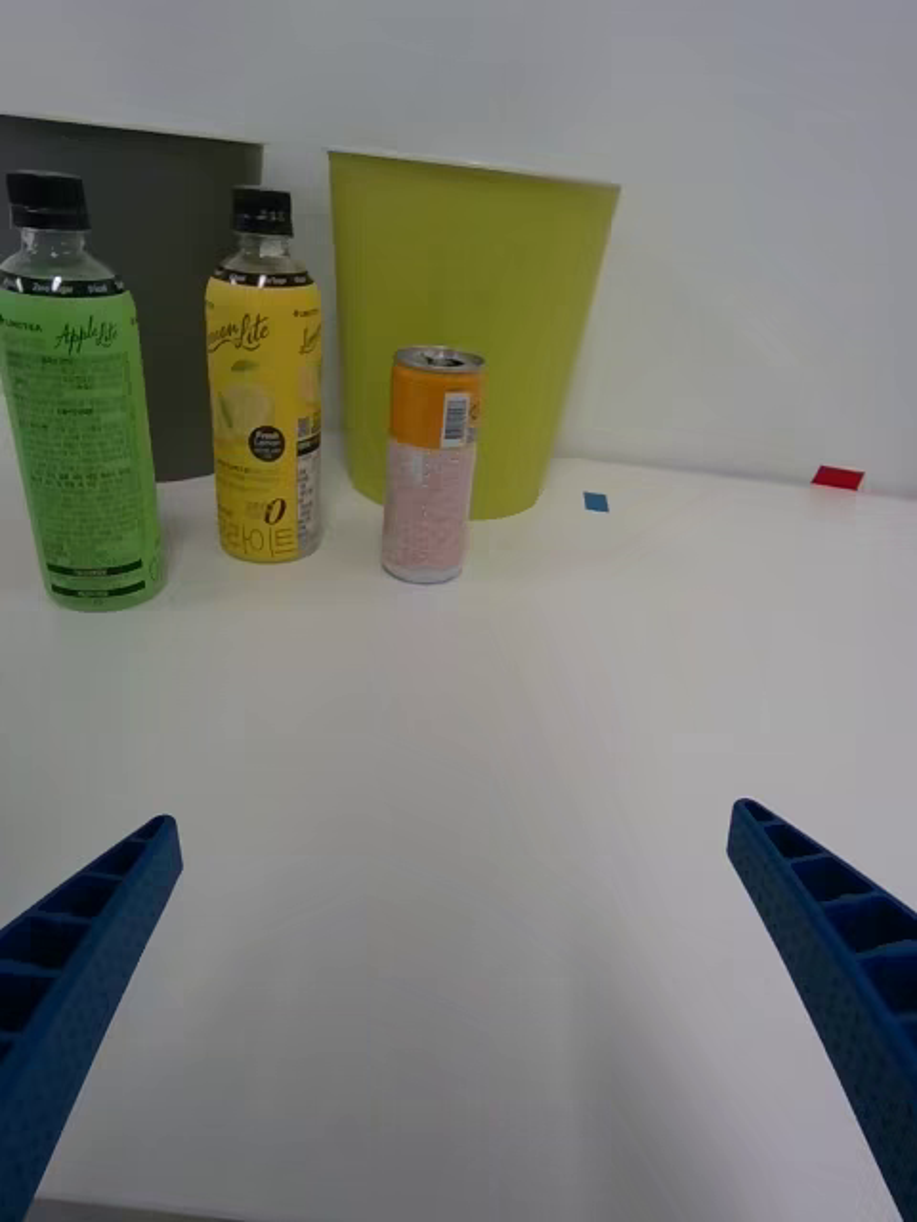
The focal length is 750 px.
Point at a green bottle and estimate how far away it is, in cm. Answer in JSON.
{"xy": [79, 411], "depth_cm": 34.9}
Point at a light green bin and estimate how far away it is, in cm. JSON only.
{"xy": [470, 327], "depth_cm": 47.7}
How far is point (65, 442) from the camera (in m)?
0.35
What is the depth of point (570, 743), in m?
0.35
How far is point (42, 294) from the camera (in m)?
0.32
